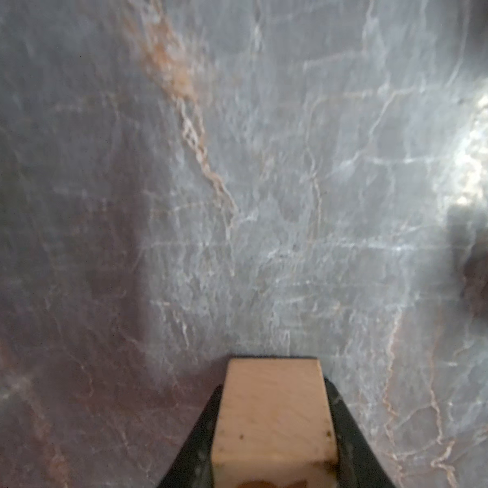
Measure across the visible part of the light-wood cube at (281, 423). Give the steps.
Actual size ≈ 3.1 cm
Edges: (216, 423), (332, 423)
Size in the image = 332 - 216 = 116 px
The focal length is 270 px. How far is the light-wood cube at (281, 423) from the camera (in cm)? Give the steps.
Distance from the camera = focal length · actual size / size in the image = 270 · 3.1 / 116 = 7.2 cm
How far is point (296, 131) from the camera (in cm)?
6.8
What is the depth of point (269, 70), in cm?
6.3
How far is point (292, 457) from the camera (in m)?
0.068
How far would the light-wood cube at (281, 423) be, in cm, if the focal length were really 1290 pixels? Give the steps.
Distance from the camera = focal length · actual size / size in the image = 1290 · 3.1 / 116 = 34.5 cm
